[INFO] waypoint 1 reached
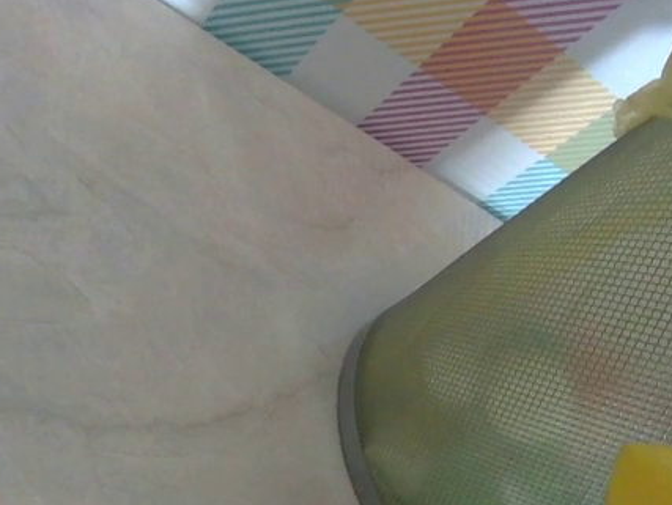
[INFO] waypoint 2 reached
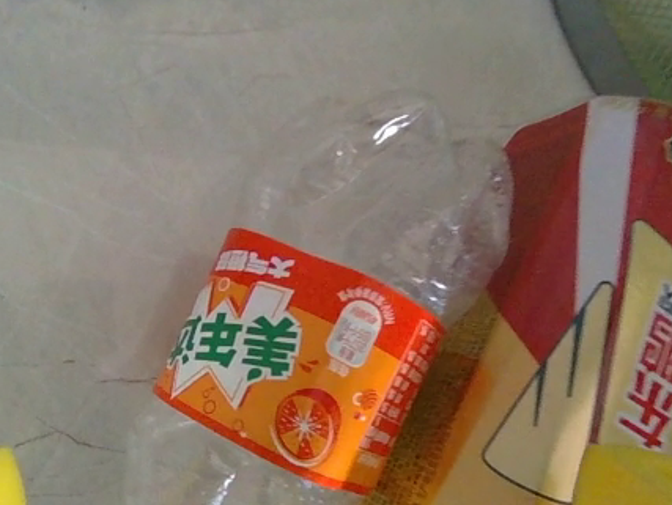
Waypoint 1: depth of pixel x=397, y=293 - 50.3cm
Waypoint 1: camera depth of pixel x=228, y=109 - 47.8cm
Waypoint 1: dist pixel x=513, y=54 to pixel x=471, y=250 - 22.8cm
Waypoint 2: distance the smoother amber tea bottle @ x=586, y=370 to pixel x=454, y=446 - 3.4cm
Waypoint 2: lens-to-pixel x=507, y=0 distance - 22.6cm
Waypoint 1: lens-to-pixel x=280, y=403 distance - 37.4cm
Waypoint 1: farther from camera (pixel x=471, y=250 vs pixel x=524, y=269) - pixel x=471, y=250
